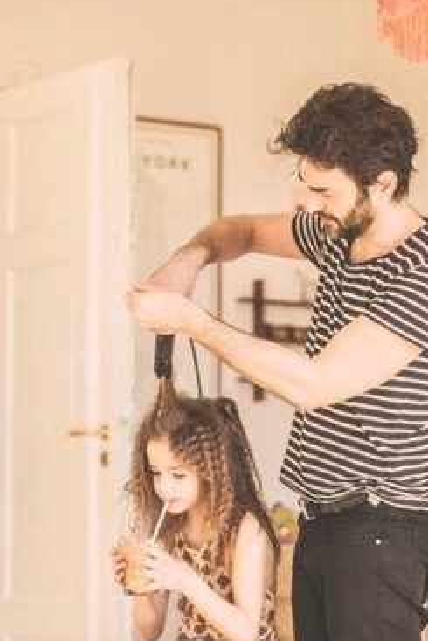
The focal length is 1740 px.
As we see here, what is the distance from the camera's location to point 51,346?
5.27 m

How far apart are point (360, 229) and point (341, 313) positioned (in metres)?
0.20

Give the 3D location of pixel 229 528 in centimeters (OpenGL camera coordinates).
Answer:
(3, -41, -339)

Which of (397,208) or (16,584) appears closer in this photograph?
(397,208)

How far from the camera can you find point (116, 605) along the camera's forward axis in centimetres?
499

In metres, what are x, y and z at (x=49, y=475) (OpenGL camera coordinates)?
(-0.50, -0.47, -5.22)

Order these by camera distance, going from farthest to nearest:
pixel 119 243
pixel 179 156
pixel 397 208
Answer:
1. pixel 179 156
2. pixel 119 243
3. pixel 397 208

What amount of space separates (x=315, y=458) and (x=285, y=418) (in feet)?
9.56

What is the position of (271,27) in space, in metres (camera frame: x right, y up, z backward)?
(0.20, 1.03, -6.20)

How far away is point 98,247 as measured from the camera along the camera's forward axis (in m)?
5.10

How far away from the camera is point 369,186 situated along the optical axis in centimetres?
313

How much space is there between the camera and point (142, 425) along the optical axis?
11.3 feet

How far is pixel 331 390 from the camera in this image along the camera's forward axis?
2972mm

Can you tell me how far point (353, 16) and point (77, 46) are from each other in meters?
1.08

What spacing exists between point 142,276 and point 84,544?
1.11m

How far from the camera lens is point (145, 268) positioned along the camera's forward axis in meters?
5.83

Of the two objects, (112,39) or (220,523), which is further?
(112,39)

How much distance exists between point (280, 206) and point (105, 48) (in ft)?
2.73

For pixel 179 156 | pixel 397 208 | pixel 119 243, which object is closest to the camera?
pixel 397 208

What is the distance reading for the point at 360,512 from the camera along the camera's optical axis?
3.17 m

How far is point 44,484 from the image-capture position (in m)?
5.24

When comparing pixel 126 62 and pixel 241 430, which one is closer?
pixel 241 430

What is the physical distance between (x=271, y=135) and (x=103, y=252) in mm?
1284
